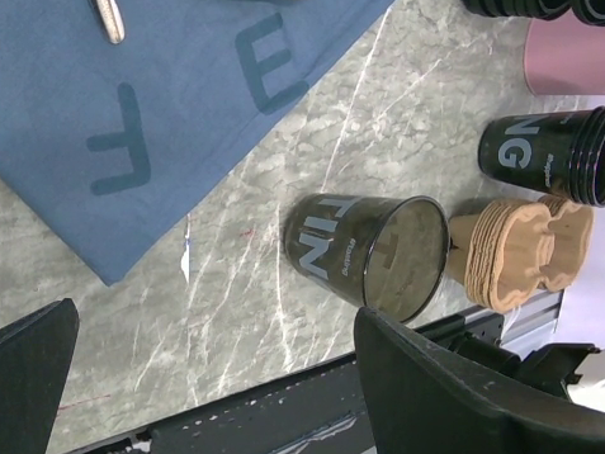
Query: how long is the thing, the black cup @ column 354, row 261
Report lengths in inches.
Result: 4.5 inches
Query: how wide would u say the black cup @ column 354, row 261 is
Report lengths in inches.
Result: 2.7 inches
